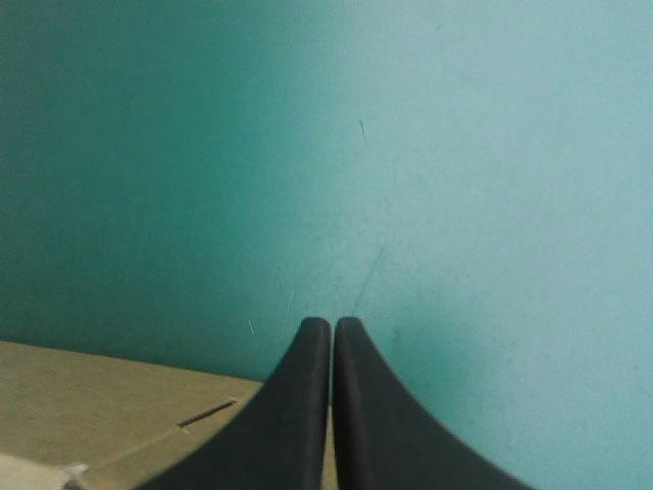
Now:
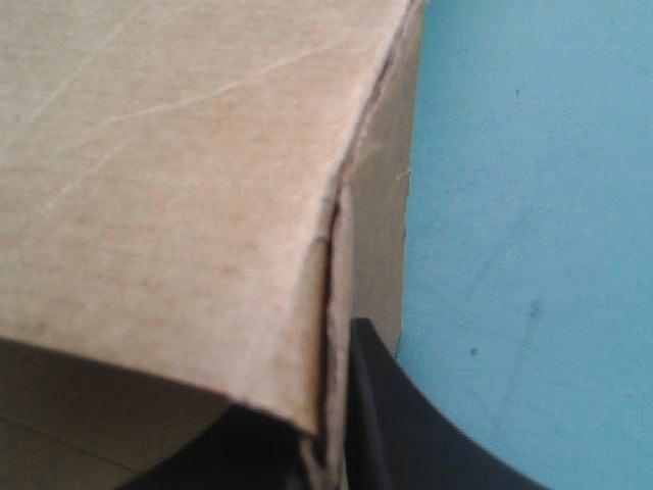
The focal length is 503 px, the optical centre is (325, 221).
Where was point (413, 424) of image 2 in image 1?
on the gripper
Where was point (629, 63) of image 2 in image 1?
[454, 74]
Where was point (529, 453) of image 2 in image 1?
hidden
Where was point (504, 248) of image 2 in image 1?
[369, 285]
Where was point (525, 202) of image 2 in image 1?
[381, 238]
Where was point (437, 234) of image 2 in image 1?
[315, 283]
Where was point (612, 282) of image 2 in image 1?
[452, 298]
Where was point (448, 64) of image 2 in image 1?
[298, 104]
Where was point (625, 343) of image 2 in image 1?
[465, 348]
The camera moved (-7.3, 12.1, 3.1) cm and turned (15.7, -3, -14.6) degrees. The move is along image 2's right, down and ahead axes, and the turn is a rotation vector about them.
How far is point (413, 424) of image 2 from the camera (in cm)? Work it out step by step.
Match in image 1: it moves with the camera, so can't triangulate
Depth by eye ≈ 7.6 cm
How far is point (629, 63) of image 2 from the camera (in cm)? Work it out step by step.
Match in image 1: (454, 74)
Lens distortion: small
With the camera's turn undone = (454, 74) rotated by (-15.7, 3, 14.6) degrees = (493, 253)
Shift in y = 253 − 63 = 190 px
Pixels from centre = 253 − 221 = 32 px
Depth = (focal length × move down − pixels from centre × move ahead) ÷ shift = (503 × 12.1 − 32 × 3.1) ÷ 190 = (6086.3 − 99.2) ÷ 190 = 5987.1 ÷ 190 = 31.5 cm
